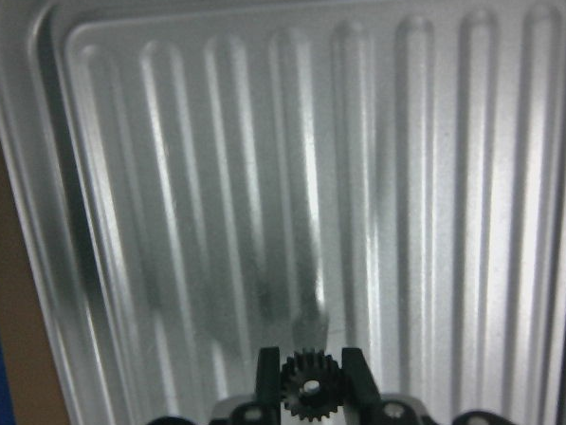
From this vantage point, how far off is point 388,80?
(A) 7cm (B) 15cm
(B) 15cm
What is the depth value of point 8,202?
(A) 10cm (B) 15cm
(B) 15cm
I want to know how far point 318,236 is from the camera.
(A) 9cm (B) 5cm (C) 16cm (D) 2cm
(C) 16cm
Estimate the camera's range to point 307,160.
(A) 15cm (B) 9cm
(A) 15cm
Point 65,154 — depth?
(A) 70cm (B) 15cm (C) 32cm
(B) 15cm
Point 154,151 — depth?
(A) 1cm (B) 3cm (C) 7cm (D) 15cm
(D) 15cm
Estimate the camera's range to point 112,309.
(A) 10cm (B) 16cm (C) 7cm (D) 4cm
(B) 16cm
